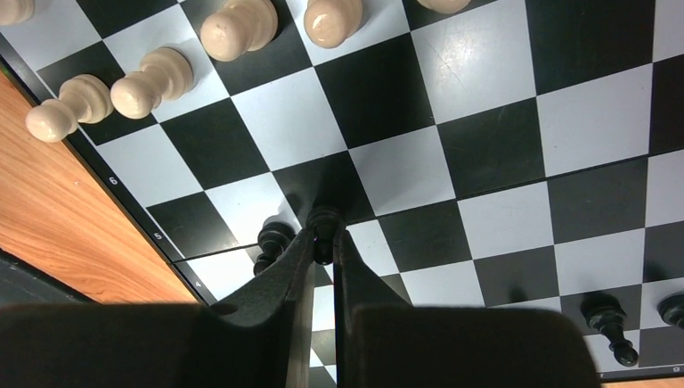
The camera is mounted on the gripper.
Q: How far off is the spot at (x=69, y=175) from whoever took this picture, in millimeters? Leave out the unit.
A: 181
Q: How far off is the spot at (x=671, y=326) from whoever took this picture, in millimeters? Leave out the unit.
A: 171
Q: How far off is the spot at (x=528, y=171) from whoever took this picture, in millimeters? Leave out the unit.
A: 134
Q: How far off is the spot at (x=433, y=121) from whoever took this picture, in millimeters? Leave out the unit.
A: 127
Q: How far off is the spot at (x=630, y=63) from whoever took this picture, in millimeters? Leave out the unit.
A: 110
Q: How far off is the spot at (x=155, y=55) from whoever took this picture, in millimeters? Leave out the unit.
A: 118
